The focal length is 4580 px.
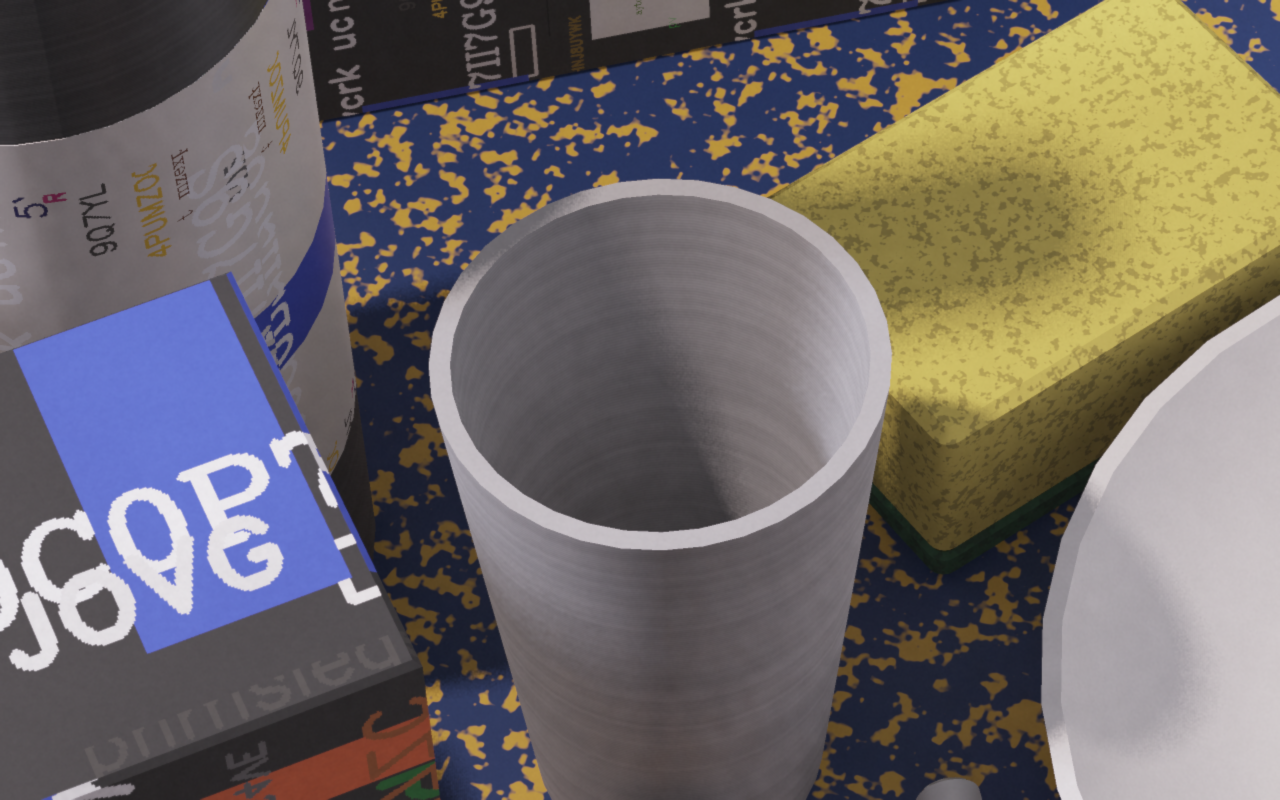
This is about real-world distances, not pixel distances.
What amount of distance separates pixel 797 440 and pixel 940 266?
0.187 ft

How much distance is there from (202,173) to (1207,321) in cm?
18.9

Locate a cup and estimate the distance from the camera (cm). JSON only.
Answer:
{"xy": [666, 425], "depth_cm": 71.0}

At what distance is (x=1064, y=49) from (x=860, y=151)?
0.041 m

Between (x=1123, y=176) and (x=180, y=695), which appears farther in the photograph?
(x=1123, y=176)

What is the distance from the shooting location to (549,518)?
25.13 inches

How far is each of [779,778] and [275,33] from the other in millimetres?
149

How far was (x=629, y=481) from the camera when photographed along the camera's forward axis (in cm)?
71.8

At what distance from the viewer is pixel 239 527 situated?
0.504 metres

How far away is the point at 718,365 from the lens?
697mm

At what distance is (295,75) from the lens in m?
0.654

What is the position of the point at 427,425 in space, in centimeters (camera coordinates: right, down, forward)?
(-3.6, 0.4, 77.5)

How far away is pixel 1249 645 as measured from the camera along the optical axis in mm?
733

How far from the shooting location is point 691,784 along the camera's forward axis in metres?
0.699

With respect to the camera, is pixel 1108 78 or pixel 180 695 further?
pixel 1108 78

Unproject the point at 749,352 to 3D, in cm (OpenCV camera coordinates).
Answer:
(1.7, -0.7, 69.2)

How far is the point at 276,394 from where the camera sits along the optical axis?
0.515 m

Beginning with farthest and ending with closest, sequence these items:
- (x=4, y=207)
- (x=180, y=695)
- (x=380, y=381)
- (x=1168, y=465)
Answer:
1. (x=380, y=381)
2. (x=1168, y=465)
3. (x=4, y=207)
4. (x=180, y=695)
